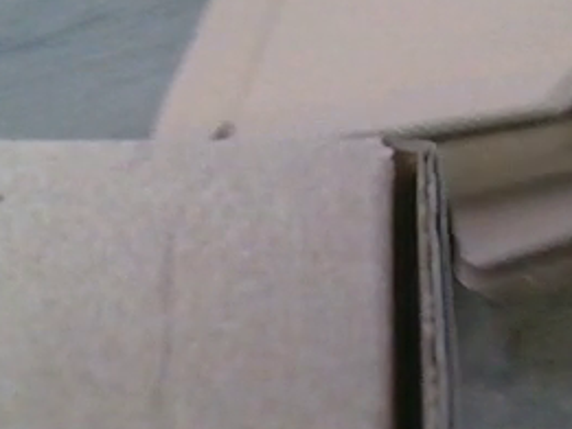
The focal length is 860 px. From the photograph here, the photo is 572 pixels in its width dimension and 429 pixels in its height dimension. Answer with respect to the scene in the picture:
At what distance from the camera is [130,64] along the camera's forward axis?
42.0 centimetres

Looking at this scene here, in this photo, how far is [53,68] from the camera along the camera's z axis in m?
0.448

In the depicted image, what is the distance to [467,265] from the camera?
225mm

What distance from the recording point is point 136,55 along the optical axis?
422 millimetres

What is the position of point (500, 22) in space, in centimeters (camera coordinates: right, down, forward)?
(6.9, -6.1, 27.5)

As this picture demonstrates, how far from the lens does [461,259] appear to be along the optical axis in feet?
0.750

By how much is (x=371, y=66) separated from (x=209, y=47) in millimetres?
79

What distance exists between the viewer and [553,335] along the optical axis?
0.231 m

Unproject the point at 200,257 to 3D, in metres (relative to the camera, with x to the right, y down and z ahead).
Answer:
(-0.006, 0.003, 0.061)

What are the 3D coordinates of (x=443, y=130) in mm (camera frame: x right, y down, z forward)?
(46, -24, 250)

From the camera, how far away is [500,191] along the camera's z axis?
0.837 ft

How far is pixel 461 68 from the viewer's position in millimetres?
269

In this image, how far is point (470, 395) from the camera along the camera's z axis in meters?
0.231
